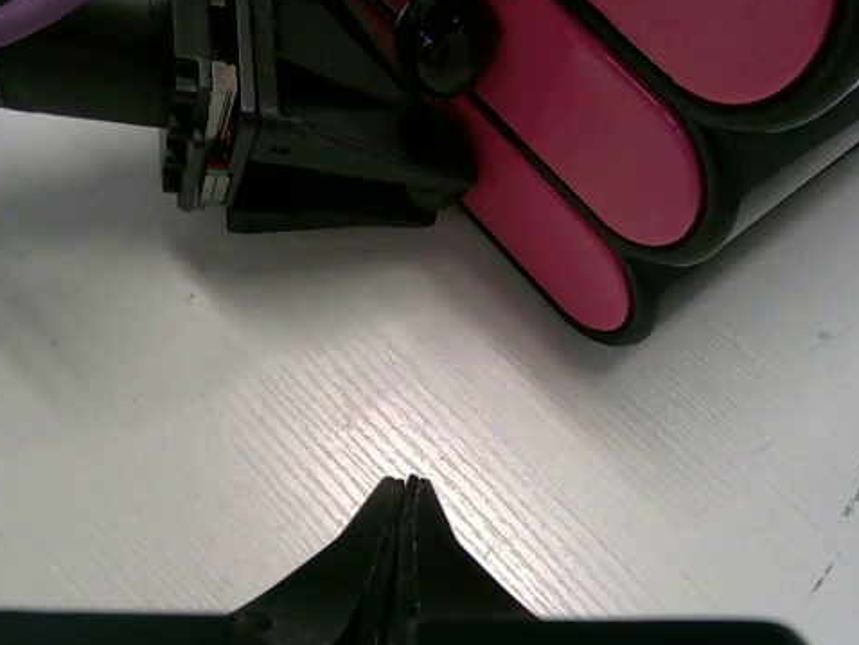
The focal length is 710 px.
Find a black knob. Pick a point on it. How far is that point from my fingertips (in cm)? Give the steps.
Where the fingertips would meet: at (405, 497), depth ≈ 14.9 cm
Black knob: at (448, 26), depth ≈ 19.8 cm
Ahead = object depth - fingertip depth = 19.8 - 14.9 = 4.9 cm
Right of the fingertips ≈ 1.0 cm
Down from the fingertips ≈ -12.8 cm
Distance = √(ahead² + right² + down²) = √(4.9² + 1.0² + (-12.8)²) = 13.7 cm
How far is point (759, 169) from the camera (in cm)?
18.3
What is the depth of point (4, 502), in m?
0.244
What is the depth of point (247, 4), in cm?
20.0
